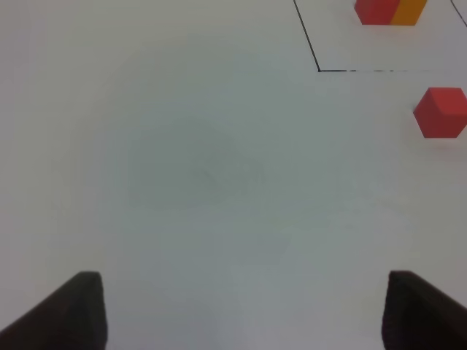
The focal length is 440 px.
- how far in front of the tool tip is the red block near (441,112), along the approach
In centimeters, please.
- ~34.8 centimeters.
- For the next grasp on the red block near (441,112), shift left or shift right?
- Right.
